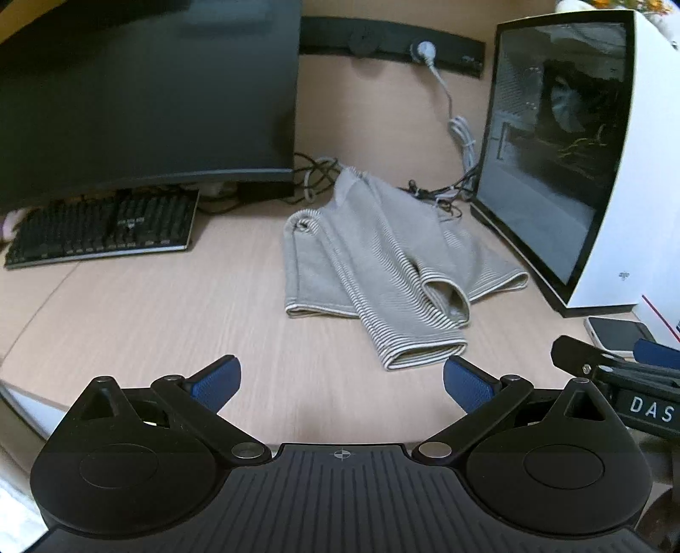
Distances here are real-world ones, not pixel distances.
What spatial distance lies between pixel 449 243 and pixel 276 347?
336 mm

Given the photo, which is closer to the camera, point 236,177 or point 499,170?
point 236,177

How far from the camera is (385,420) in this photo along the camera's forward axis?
0.794ft

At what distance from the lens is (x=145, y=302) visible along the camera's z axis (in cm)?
32.4

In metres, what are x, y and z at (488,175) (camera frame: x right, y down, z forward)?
(0.286, -0.207, 0.550)

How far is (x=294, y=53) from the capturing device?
0.349 meters

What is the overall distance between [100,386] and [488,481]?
0.105m

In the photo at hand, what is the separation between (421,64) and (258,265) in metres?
0.500

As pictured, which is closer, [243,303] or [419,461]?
[419,461]

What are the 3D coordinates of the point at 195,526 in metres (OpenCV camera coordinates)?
(-0.024, 0.041, 0.036)

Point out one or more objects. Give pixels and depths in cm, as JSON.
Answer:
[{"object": "white PC case", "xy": [595, 161], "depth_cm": 28.3}, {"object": "striped garment", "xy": [374, 264], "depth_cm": 41.2}, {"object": "keyboard", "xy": [106, 229], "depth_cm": 39.4}, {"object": "desk", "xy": [148, 323], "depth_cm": 29.7}]

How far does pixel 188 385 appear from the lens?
91 millimetres

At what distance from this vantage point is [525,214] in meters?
0.448

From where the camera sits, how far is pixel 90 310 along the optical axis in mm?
297

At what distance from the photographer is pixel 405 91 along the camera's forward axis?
1.799 feet

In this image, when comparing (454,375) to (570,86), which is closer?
(454,375)

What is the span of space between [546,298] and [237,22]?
0.601 m

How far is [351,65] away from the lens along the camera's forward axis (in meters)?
0.515
